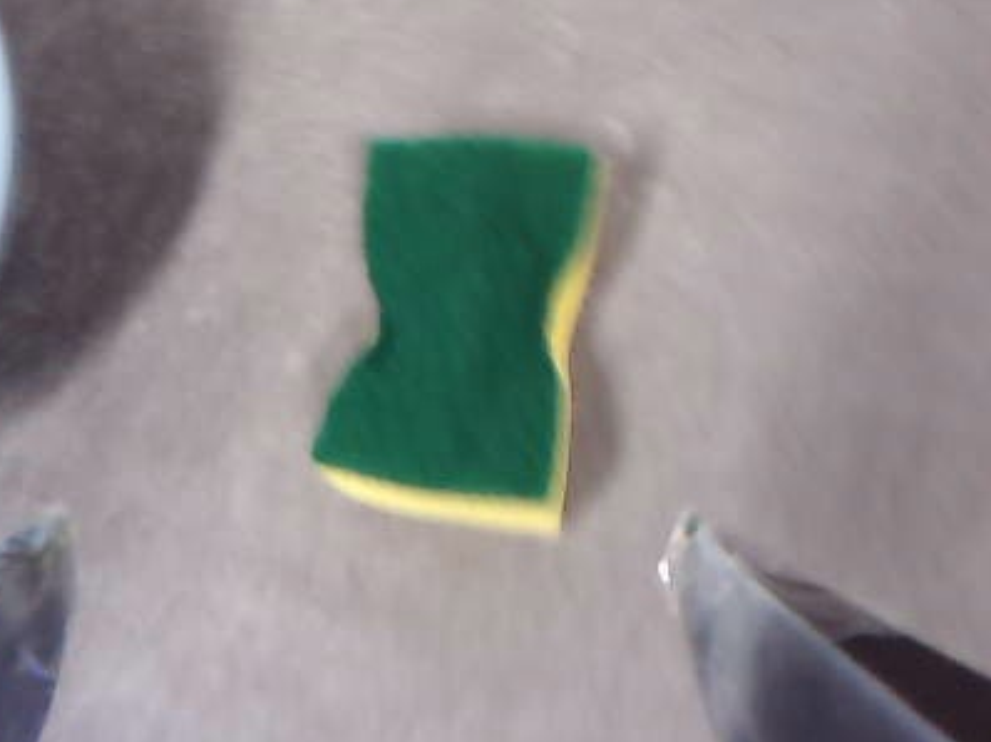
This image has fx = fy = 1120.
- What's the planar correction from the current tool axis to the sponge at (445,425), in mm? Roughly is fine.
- Move 18mm right and 56mm down.
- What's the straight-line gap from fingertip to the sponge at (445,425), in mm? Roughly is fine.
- I'd put it at 158mm.
